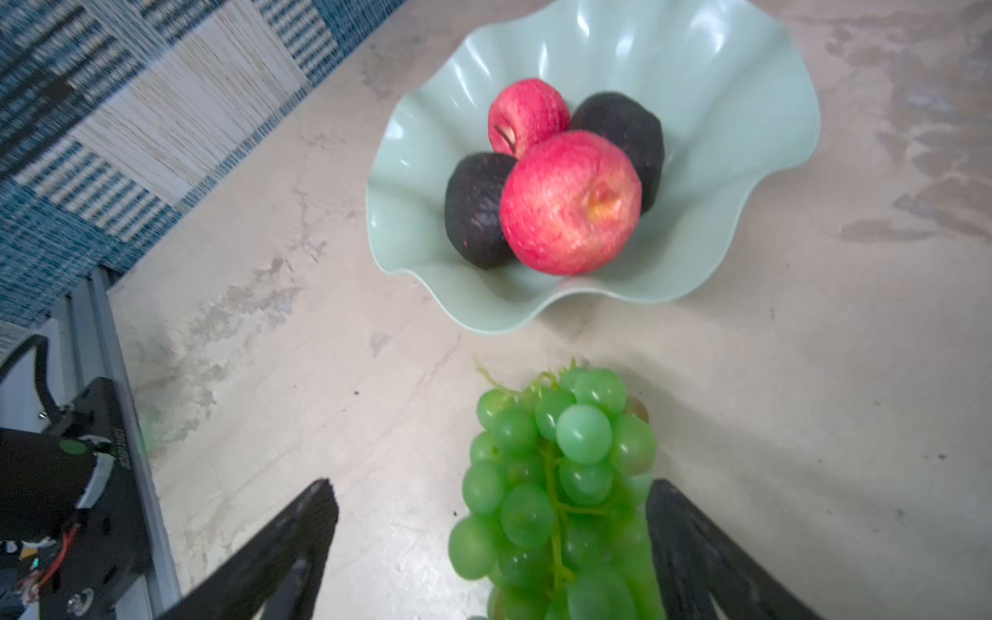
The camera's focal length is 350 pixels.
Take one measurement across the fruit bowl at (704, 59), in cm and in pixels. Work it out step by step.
Actual size ≈ 21.4 cm
Opposite edges: (366, 197), (819, 111)
Size in the image = √((819 - 366)² + (197 - 111)²) = 461 px
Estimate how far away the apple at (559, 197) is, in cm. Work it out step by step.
Actual size ≈ 5.4 cm
Opposite edges: (514, 167), (625, 242)
Size in the image = √((625 - 514)² + (242 - 167)²) = 134 px
Distance = focal length × actual size / size in the image = 350 × 5.4 / 134 = 14.1 cm
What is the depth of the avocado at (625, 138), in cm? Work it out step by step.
Actual size ≈ 6.1 cm
Opposite edges: (590, 96), (660, 178)
Size in the image = √((660 - 590)² + (178 - 96)²) = 108 px
Distance = focal length × actual size / size in the image = 350 × 6.1 / 108 = 19.8 cm
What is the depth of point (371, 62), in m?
0.45
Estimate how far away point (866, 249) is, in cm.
16.7
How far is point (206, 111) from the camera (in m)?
0.46
